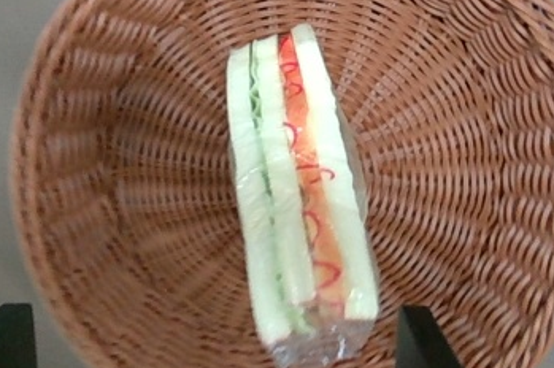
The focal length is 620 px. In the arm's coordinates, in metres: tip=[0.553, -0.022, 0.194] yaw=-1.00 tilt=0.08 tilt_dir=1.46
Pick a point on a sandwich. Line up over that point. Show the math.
Sandwich: at (299, 189)
Where the gripper would land: (249, 219)
Gap right in the image ≈ 0.020 m
Gap up in the image ≈ 0.011 m
Image right, in the arm's axes = (cos(yaw), sin(yaw)) = (cos(-1.00), sin(-1.00)) = (0.540, -0.841)
Image up, in the arm's axes = (-sin(yaw), cos(yaw)) = (0.841, 0.540)
Move = gap right * image right + gap up * image up = 0.020 * (0.540, -0.841) + 0.011 * (0.841, 0.540) = (0.020, -0.011) m
New position = tip + move = (0.553, -0.022) + (0.020, -0.011) = (0.573, -0.033) m
Length of the move = sqrt(0.020^2 + (-0.011)^2) = 0.023 m
Lined up already (within 0.02 m)? 0.023 >= 0.02, so no
